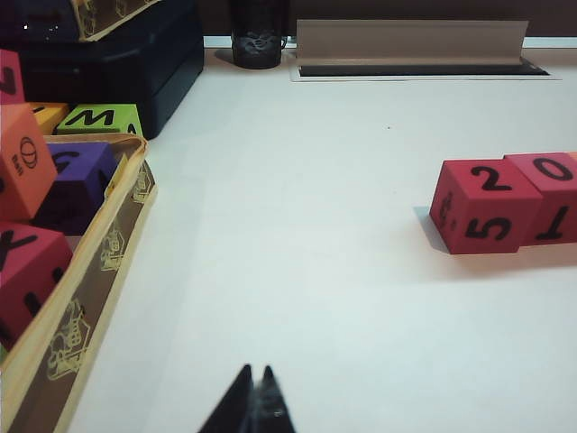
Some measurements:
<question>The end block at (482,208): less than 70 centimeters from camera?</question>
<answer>yes</answer>
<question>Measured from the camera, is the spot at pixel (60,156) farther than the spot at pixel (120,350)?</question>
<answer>yes</answer>
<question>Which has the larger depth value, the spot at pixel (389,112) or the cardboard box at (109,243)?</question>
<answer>spot at pixel (389,112)</answer>
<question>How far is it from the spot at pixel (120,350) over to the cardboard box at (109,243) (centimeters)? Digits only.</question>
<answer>6.8</answer>
